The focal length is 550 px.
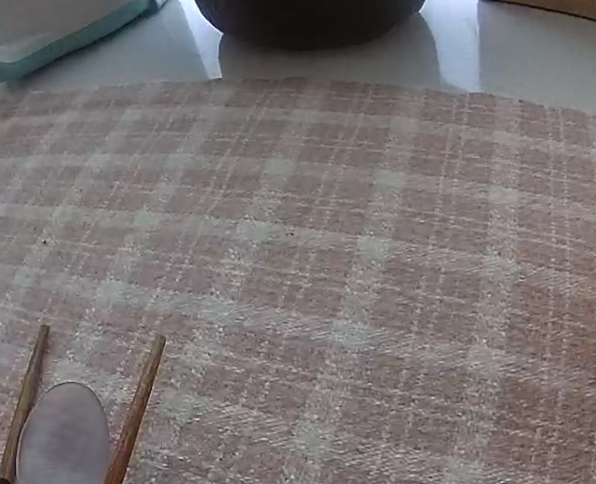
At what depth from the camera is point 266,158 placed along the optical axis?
0.249 meters

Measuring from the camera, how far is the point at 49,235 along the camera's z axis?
0.240 meters

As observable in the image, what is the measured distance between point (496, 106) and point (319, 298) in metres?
0.143

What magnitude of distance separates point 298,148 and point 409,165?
0.051 m

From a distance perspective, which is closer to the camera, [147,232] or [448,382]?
[448,382]

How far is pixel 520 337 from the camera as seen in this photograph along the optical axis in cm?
17.5

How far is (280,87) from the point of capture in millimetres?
287

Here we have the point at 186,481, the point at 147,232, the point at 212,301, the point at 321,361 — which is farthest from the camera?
the point at 147,232

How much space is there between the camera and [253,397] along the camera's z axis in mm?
172

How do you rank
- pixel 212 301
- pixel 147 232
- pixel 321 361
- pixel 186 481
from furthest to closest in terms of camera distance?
pixel 147 232 → pixel 212 301 → pixel 321 361 → pixel 186 481

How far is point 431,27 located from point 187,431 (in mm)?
278

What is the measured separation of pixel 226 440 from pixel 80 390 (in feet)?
0.196

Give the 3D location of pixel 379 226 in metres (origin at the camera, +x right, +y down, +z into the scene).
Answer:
(0.032, -0.007, 0.213)

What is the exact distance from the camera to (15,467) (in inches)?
6.39

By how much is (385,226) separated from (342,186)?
29mm

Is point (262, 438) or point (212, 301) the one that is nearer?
point (262, 438)

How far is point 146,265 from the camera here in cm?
21.7

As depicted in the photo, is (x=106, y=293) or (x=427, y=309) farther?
(x=106, y=293)

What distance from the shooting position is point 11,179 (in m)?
0.279

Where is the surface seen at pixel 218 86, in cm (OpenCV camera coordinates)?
(-4.0, -8.8, 29.7)

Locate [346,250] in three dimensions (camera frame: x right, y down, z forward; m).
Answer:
(0.018, 0.003, 0.207)

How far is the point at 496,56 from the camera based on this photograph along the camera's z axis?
0.291 meters

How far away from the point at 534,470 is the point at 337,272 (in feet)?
0.320
